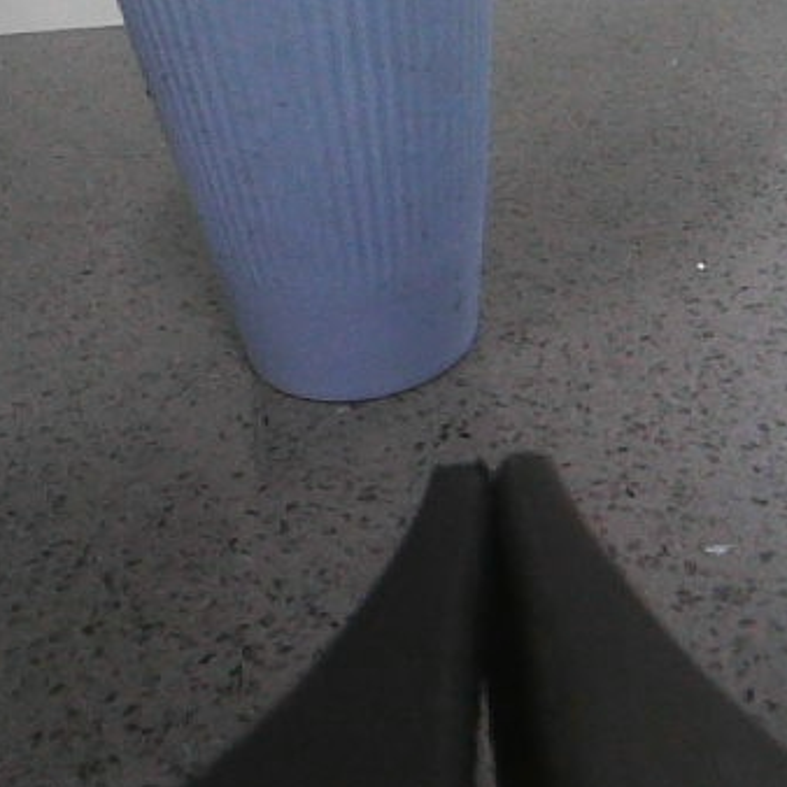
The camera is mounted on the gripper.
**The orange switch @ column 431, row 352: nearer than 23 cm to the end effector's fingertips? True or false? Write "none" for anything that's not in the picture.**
none

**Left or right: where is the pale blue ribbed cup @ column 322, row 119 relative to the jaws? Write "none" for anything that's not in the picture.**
left

